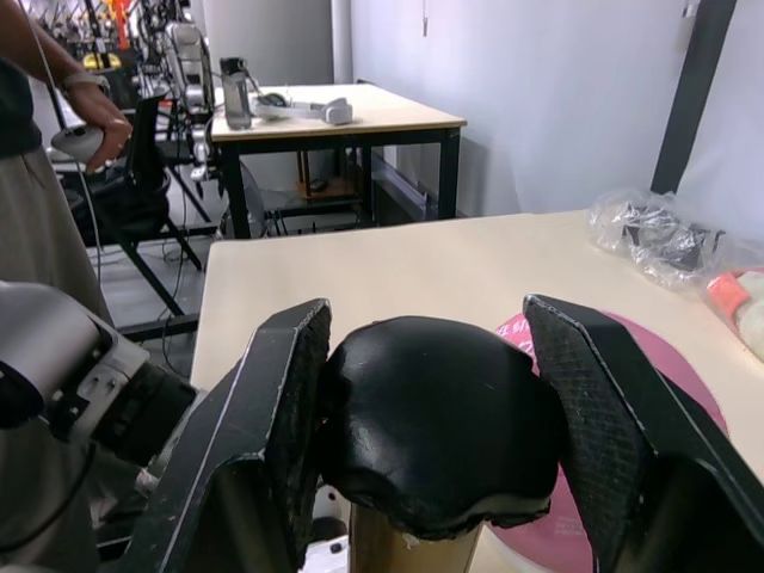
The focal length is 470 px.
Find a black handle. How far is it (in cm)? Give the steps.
Position in the image: (436, 424)
Endpoints: (323, 419), (567, 440)
Apparent size = √((567 - 323)² + (440 - 419)²) = 245 px
True size ≈ 4.0 cm
Depth = focal length × true size / apparent size = 470 × 4.0 / 245 = 7.7 cm
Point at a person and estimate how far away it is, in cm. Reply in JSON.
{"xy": [42, 204], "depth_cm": 75.5}
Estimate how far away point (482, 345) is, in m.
0.09
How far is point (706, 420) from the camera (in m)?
0.06
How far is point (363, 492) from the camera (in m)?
0.07
